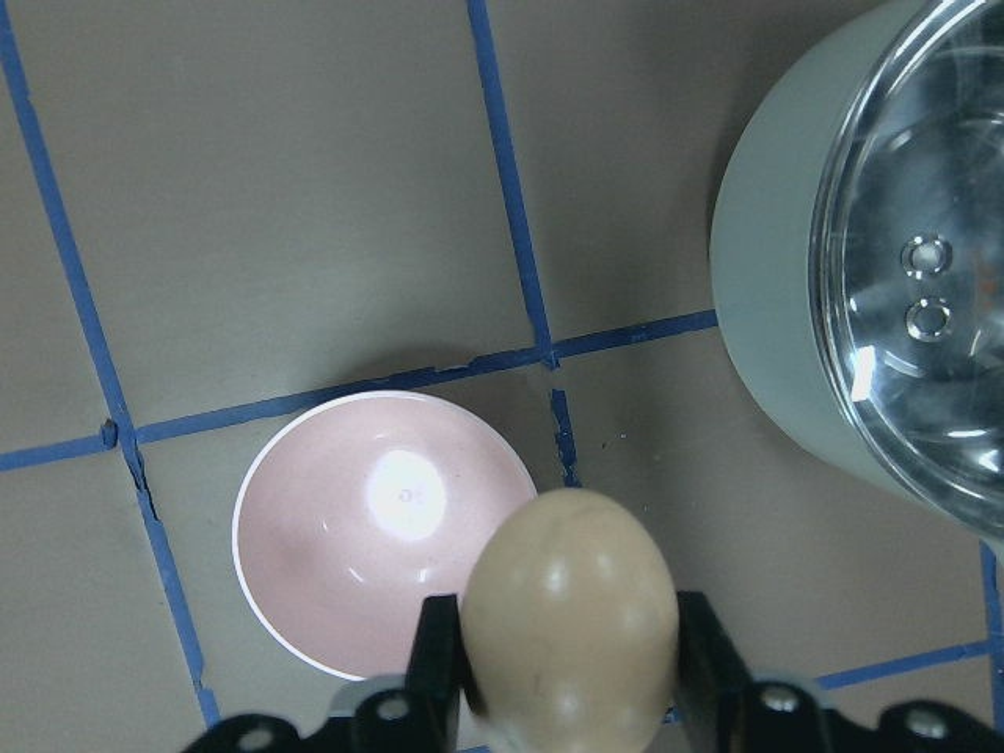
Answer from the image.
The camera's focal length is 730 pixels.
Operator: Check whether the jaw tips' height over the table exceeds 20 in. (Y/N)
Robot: N
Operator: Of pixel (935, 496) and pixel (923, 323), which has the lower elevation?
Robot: pixel (923, 323)
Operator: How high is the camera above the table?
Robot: 15.6 in
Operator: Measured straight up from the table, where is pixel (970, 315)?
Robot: 2.0 in
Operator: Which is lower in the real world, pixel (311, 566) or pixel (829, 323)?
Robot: pixel (311, 566)
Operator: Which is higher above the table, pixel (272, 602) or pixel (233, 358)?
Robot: pixel (272, 602)
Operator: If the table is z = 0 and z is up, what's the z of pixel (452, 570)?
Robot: 0.7 in
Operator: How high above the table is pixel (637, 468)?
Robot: 0.0 in
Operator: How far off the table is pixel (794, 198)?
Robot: 4.3 in
